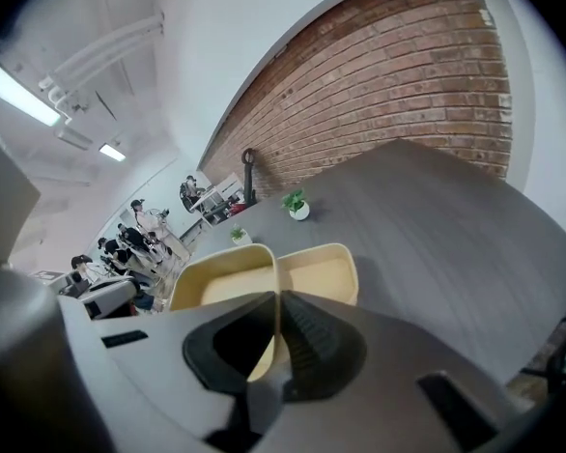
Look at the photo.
<question>From the camera's point of view, is the point at column 388, row 177 more than 600 millimetres away? (yes/no)</question>
<answer>No</answer>
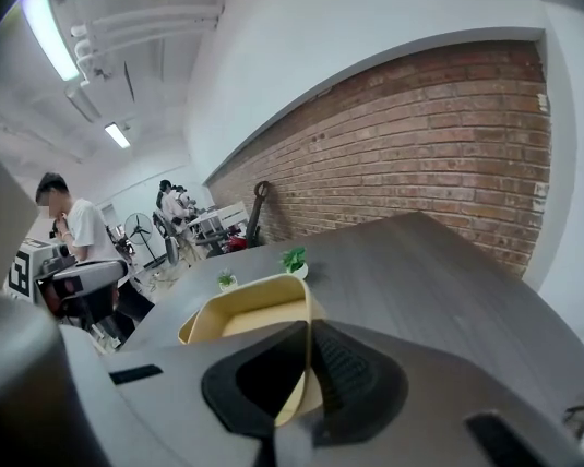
<question>From the camera's point of view, is the point at column 243, row 186 more than 4000 millimetres away? (yes/no)</question>
<answer>No</answer>
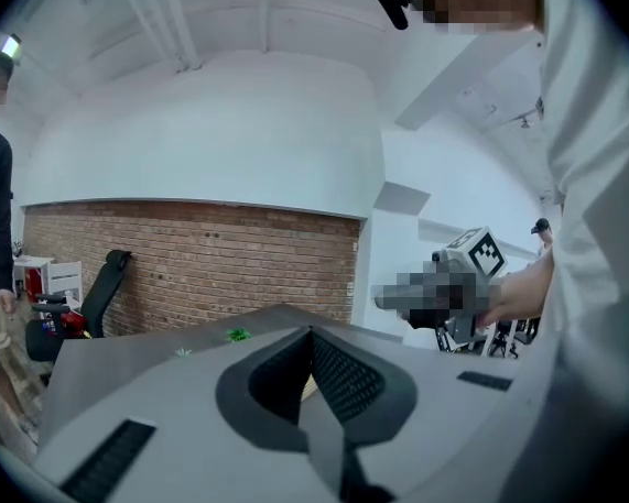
<question>From the camera's point of view, is the point at column 253, row 210 more than 2100 millimetres away? (yes/no)</question>
<answer>No</answer>
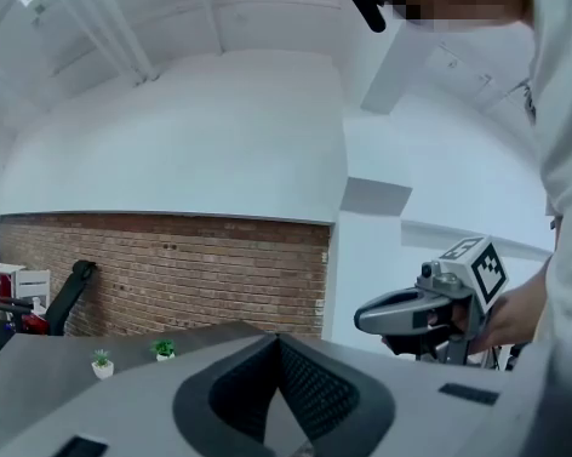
<question>From the camera's point of view, is the point at column 435, row 221 more than 2300 millimetres away? (yes/no)</question>
<answer>No</answer>
